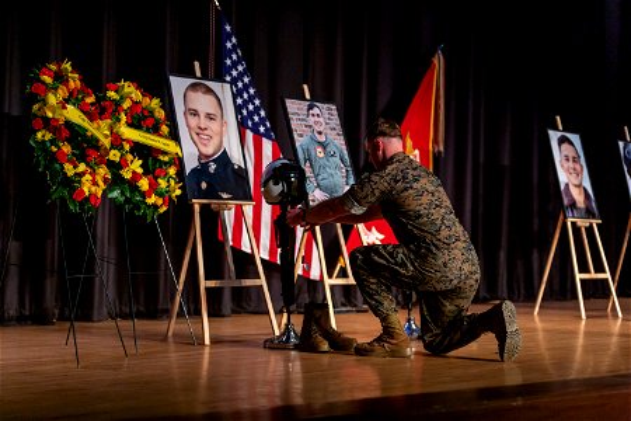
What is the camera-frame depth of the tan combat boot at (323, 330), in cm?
524.6
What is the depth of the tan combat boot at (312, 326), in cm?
524.6
